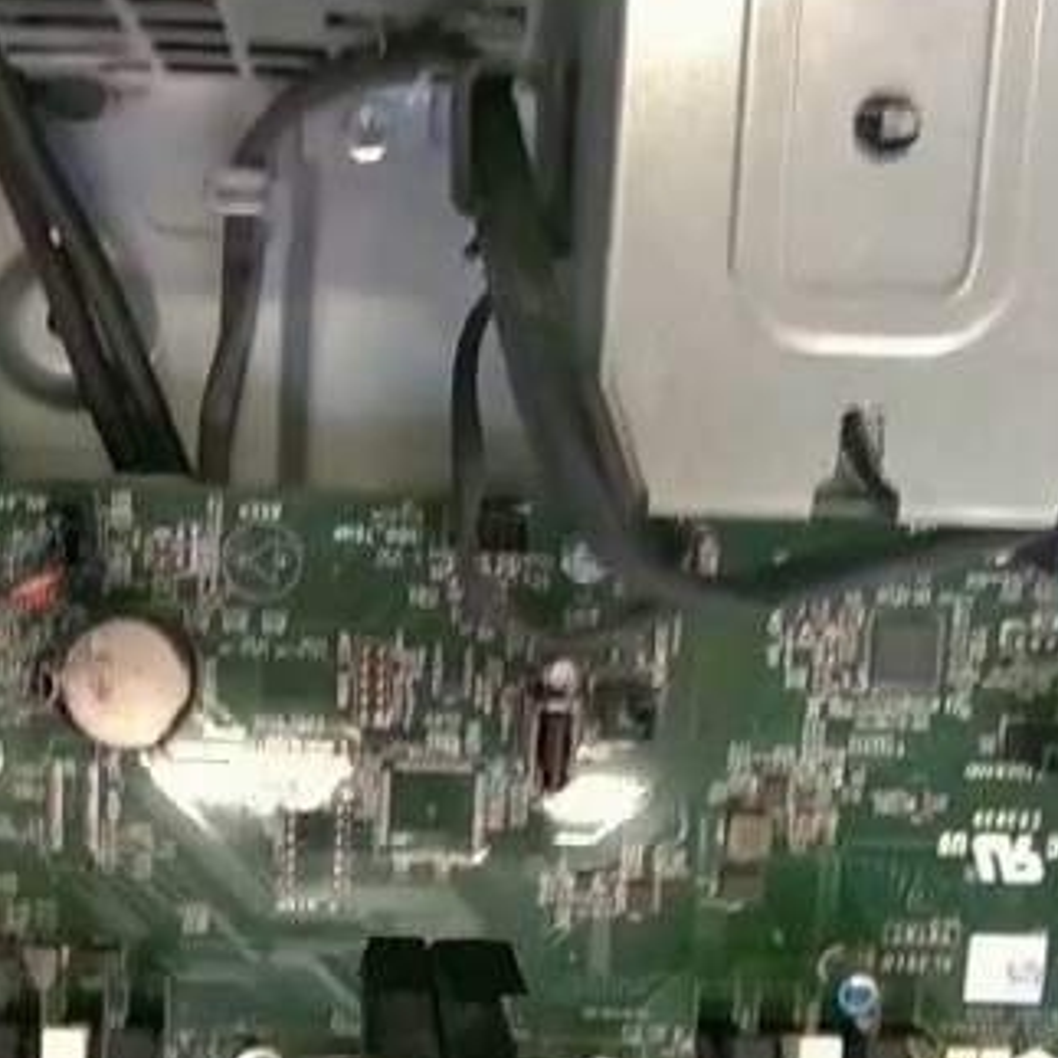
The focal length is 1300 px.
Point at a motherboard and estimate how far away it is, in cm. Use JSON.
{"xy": [908, 853], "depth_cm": 21.2}
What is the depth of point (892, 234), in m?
0.12
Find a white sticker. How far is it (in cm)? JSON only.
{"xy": [1003, 961], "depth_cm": 21.5}
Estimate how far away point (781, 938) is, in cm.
21.4
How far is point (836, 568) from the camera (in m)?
0.20
